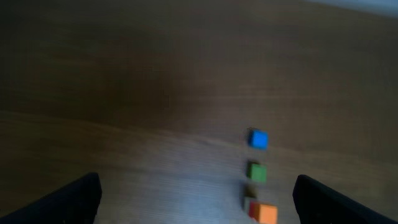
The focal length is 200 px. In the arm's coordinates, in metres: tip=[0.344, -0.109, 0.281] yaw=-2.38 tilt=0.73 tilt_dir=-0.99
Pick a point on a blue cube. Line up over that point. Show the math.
Blue cube: pixel (258, 139)
Where the gripper would land: (179, 169)
Gap right in the image ≈ 0.147 m
Gap up in the image ≈ 0.060 m
Image right, in the arm's axes = (cos(yaw), sin(yaw)) = (cos(-2.38), sin(-2.38)) = (-0.724, -0.690)
Image up, in the arm's axes = (-sin(yaw), cos(yaw)) = (0.690, -0.724)
Move = gap right × image right + gap up × image up = 0.147 × (-0.724, -0.690) + 0.060 × (0.690, -0.724) = (-0.065, -0.145) m
Goal = tip + move = (0.344, -0.109) + (-0.065, -0.145) = (0.279, -0.254) m
Distance to move = √((-0.065)² + (-0.145)²) = 0.159 m
Lined up to begin with (within 0.02 m)? 0.159 ≥ 0.02, so no
